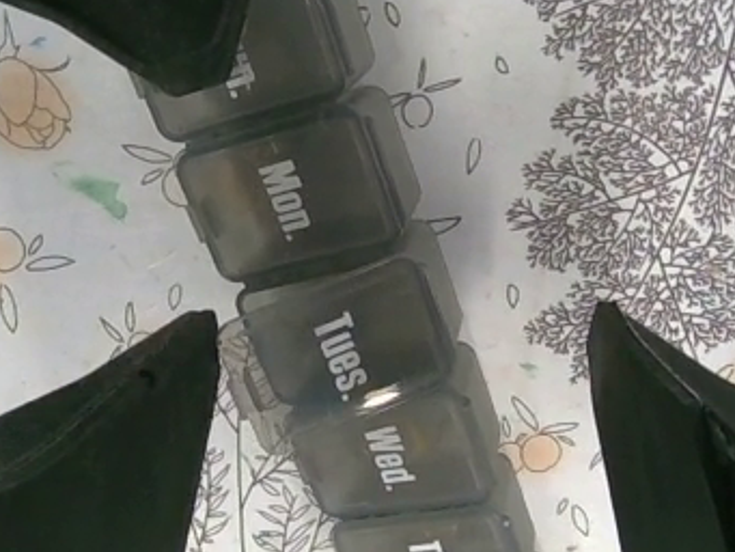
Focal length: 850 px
Input: How far is the surface at x=399, y=104 from me, looking through this camera?
Output: The surface at x=399, y=104 sits 17.1 cm from the camera.
Input: Taking depth into account, what's the distance between the surface at x=488, y=158 and the surface at x=50, y=74?
Output: The direct distance between the surface at x=488, y=158 and the surface at x=50, y=74 works out to 9.0 cm.
Input: What is the depth value of the surface at x=167, y=531?
Output: The surface at x=167, y=531 lies at roughly 12.2 cm from the camera.
Input: What depth does the camera see the surface at x=7, y=443 at?
Output: The distance from the camera to the surface at x=7, y=443 is 9.1 cm.
Input: What's the depth of the surface at x=248, y=464 in this frame?
Output: The surface at x=248, y=464 sits 20.2 cm from the camera.
Input: what depth is the surface at x=50, y=74 at
Output: The surface at x=50, y=74 appears at a camera distance of 17.0 cm.
